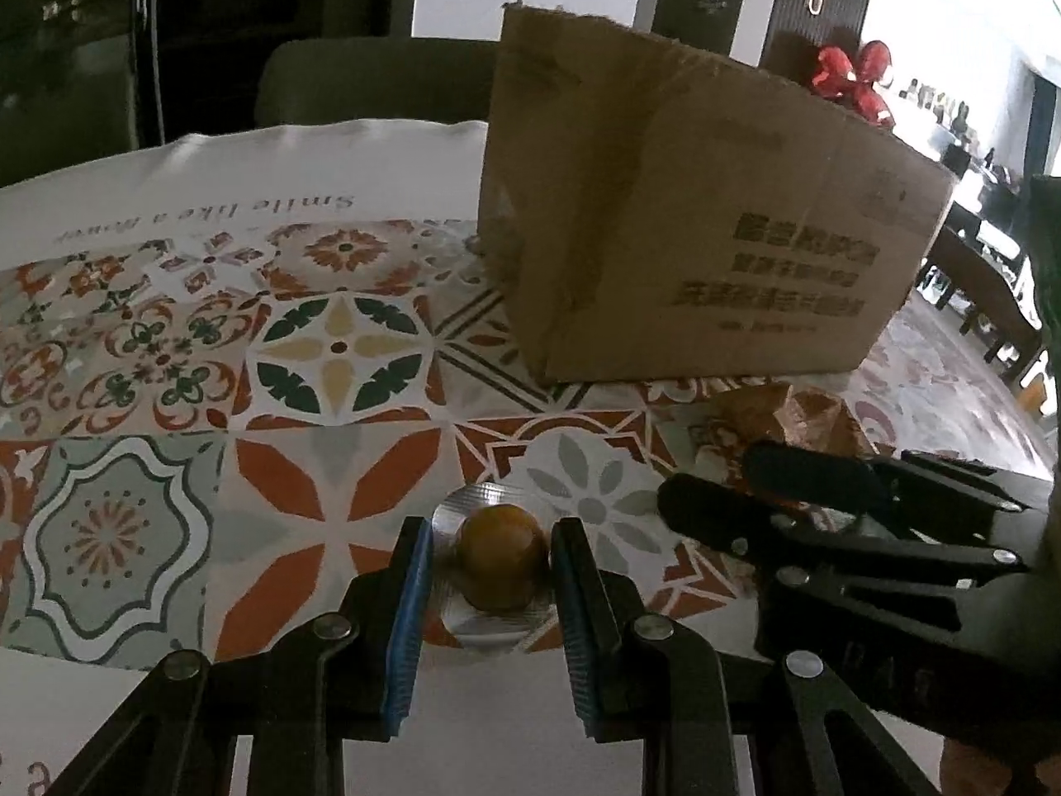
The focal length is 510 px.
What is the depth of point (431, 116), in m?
0.556
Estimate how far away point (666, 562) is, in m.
0.167
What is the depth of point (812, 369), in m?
0.257
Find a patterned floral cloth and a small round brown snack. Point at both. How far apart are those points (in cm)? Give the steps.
Patterned floral cloth: pixel (127, 456), depth ~ 16.8 cm
Small round brown snack: pixel (499, 545), depth ~ 11.9 cm
Offset across the image ~ 15.1 cm
Depth offset = 16.8 - 11.9 = 4.9 cm
Total distance = sqrt(offset across the image**2 + depth offset**2) = sqrt(15.1**2 + 4.9**2) = 15.9 cm
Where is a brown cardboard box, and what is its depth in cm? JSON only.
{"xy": [683, 214], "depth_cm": 16.6}
